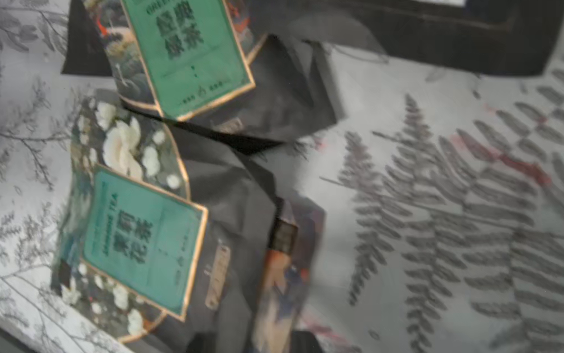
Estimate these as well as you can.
Query: What's the camera depth reading for the dark sachet at 271,307?
Result: roughly 12.9 centimeters
Query: I'm wondering how far the dark sachet at 271,307 is from the spot at pixel 302,193.
Result: roughly 3.7 centimeters
Query: What's the depth to the spot at pixel 80,62?
Result: roughly 14.2 centimeters
Query: Is the spot at pixel 61,170 or the spot at pixel 181,243 the nearer one?
Result: the spot at pixel 181,243
Query: Please estimate how far the spot at pixel 61,170 lies from the spot at pixel 80,62.
Result: roughly 4.6 centimeters
Query: distance the spot at pixel 52,112 and the spot at pixel 501,18
Result: roughly 16.9 centimeters
Query: depth check: the spot at pixel 302,193 beyond the spot at pixel 52,112?
Result: nope
